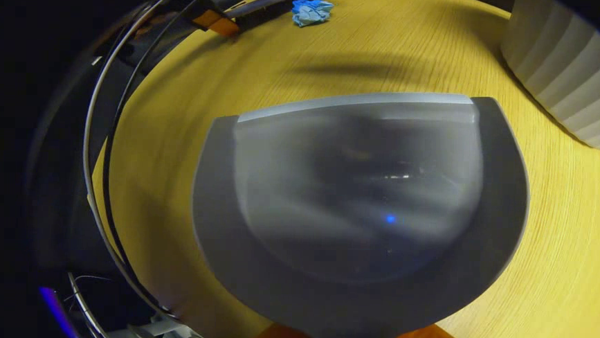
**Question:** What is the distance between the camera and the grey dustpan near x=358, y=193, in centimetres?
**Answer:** 13.2

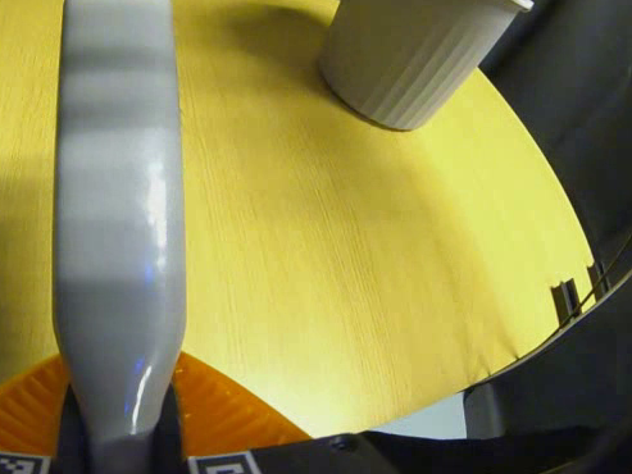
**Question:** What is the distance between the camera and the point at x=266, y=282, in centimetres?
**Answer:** 33.9

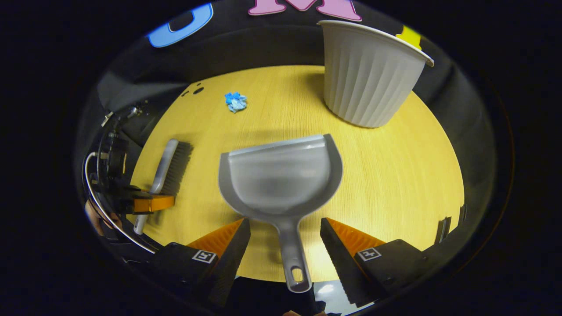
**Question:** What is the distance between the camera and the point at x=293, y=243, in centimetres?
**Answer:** 13.1

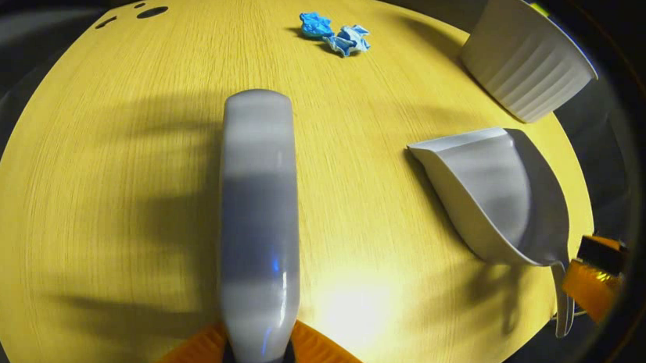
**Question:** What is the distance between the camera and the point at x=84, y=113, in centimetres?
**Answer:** 14.4

